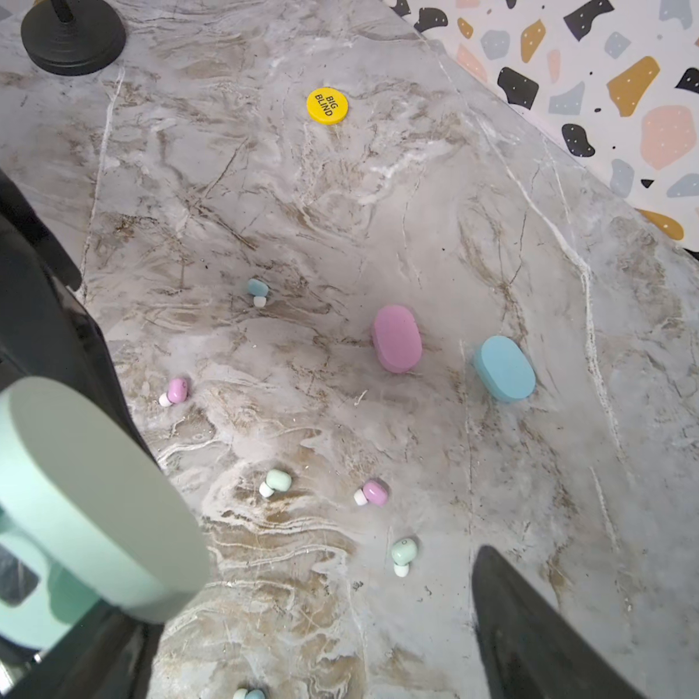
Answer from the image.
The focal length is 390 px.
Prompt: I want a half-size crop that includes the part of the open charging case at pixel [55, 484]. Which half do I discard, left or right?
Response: right

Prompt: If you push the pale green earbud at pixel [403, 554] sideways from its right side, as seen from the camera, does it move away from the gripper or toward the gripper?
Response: toward the gripper

